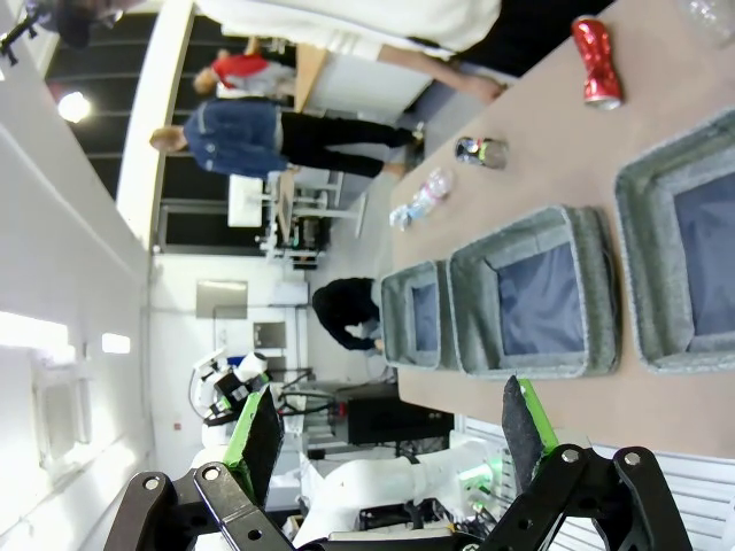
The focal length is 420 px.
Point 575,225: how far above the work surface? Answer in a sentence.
Its height is 2.8 in.
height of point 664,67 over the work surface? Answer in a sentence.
It's 0.0 in up.
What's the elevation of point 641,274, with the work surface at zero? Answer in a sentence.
It's 2.5 in up.
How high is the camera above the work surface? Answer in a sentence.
It's 18.4 in up.
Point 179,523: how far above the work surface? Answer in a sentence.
Its height is 19.0 in.
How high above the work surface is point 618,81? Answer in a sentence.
It's 0.0 in up.
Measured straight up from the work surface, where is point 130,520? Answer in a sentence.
Its height is 19.4 in.
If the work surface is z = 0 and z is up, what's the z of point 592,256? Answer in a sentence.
It's 1.9 in up.
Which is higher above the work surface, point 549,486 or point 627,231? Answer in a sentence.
It's point 549,486.
